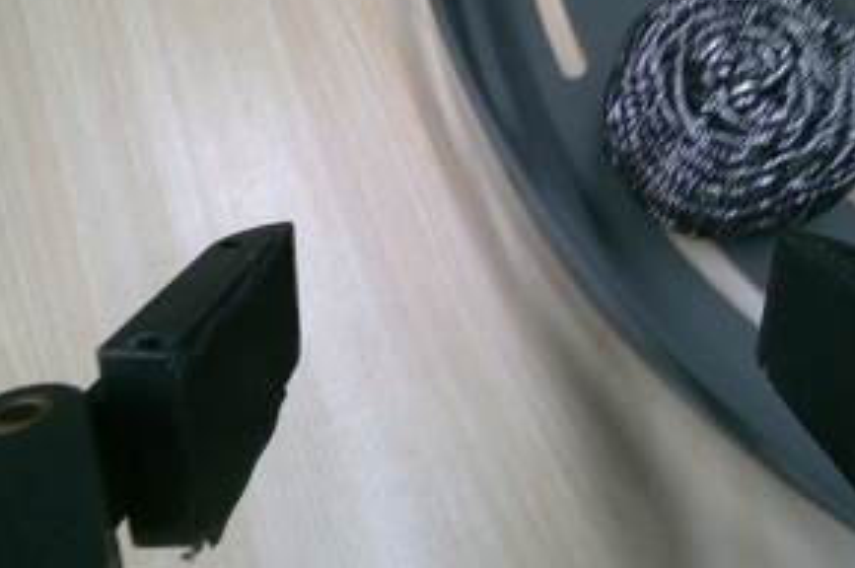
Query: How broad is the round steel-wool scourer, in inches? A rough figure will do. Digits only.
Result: 2
